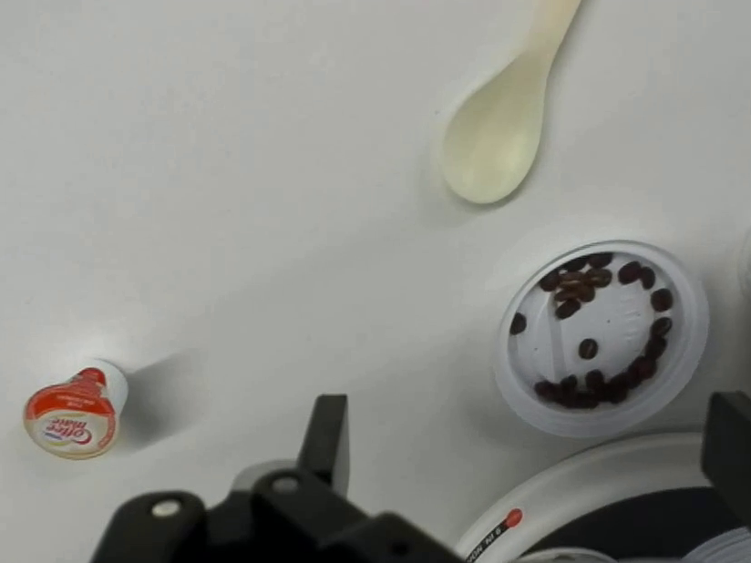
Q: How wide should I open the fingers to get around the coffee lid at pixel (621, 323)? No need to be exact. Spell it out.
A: Four inches
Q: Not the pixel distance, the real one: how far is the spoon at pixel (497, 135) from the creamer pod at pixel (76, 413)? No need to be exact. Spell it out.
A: Seven inches
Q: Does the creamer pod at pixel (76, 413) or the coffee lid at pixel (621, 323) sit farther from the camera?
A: The coffee lid
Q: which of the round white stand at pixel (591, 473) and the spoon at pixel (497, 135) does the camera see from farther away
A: The round white stand
